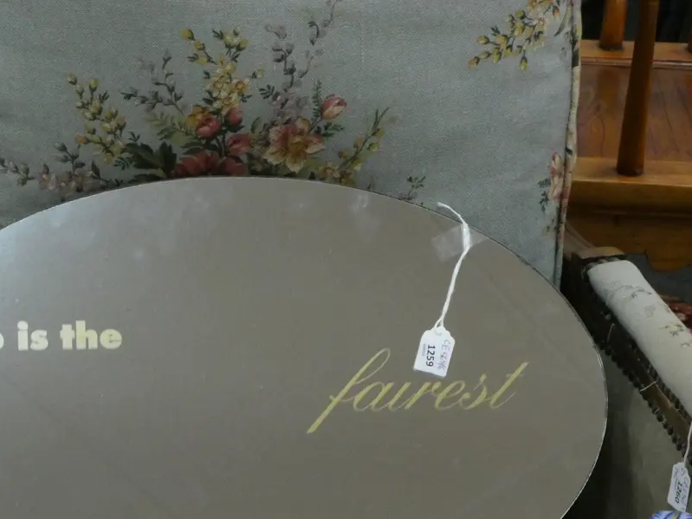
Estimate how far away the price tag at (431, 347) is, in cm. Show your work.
Endpoints: (441, 326), (429, 374)
True span: about 3.8 cm
Apparent span = sqrt((441 - 429)^2 + (374 - 326)^2) = 49 px
Focal length: about 2490 px
Distance from the camera = focal length * true span / apparent span = 2490 * 3.8 / 49 = 193.1 cm
